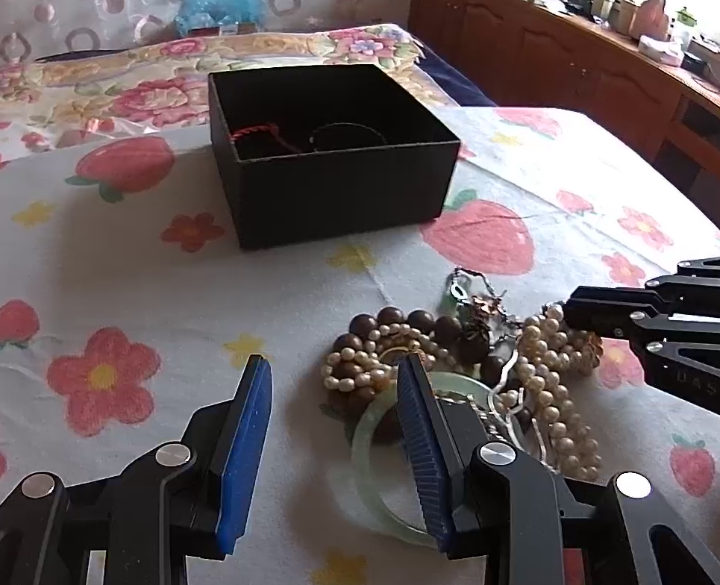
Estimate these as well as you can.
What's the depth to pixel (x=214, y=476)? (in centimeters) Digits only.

7.5

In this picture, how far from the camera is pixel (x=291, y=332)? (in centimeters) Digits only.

21.2

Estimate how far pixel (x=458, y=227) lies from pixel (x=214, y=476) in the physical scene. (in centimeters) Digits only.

23.7

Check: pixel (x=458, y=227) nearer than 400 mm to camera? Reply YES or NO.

YES

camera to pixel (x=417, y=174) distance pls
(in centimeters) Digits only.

24.7

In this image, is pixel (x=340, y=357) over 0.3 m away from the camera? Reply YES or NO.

NO

